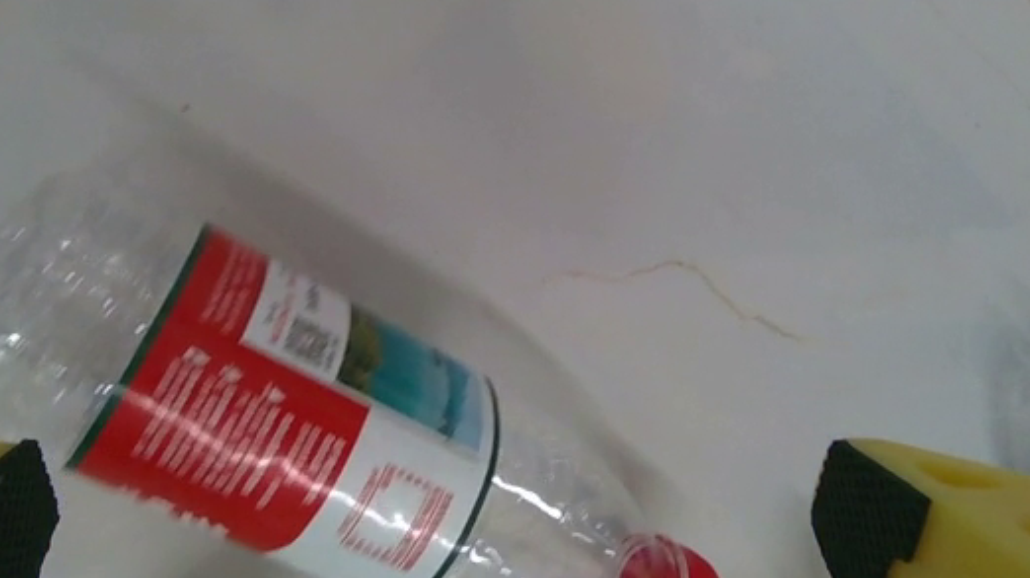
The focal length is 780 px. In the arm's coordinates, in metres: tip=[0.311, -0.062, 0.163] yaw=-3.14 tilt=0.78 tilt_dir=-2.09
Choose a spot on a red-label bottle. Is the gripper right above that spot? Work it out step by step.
Red-label bottle: pixel (296, 419)
Where the gripper would land: (254, 423)
Offset right in the picture: about 0.010 m
Offset up in the picture: about 0.000 m
Picture right, in the arm's axes = (cos(yaw), sin(yaw)) = (cos(-3.14), sin(-3.14)) = (-1.000, -0.002)
Picture up, in the arm's axes = (-sin(yaw), cos(yaw)) = (0.002, -1.000)
Move = offset right * picture right + offset up * picture up = 0.010 * (-1.000, -0.002) + 0.000 * (0.002, -1.000) = (-0.010, 0.000) m
Target = tip + move = (0.311, -0.062) + (-0.010, 0.000) = (0.301, -0.062) m
Distance to move = sqrt((-0.010)^2 + 0.000^2) = 0.010 m
Lined up (within 0.02 m)? 0.010 < 0.02, so yes
